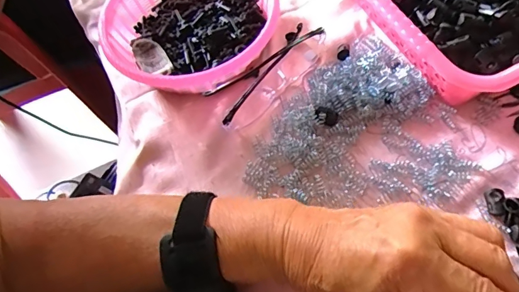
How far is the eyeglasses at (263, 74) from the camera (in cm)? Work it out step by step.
Opposite edges: (222, 123), (322, 27)
Real span ≈ 13.1 cm
Span in pixels = √((322 − 222)² + (123 − 27)²) = 139 px
Focal length ≈ 400 px
Depth = focal length × real span / span in pixels = 400 × 13.1 / 139 = 37.7 cm
